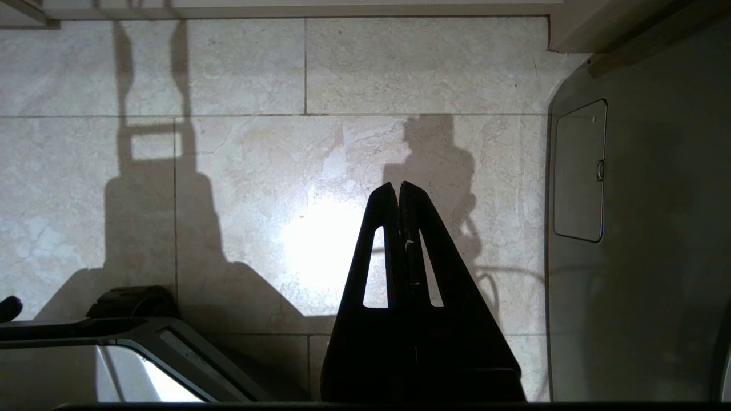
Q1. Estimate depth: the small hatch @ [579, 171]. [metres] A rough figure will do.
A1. 0.46m.

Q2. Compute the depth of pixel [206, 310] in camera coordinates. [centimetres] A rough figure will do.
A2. 56cm.

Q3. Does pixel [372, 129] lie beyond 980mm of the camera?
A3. Nope.

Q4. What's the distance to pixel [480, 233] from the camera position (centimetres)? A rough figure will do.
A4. 56cm.

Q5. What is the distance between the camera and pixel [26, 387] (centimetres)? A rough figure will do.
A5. 31cm.

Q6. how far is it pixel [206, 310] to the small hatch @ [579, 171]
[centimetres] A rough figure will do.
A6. 56cm.

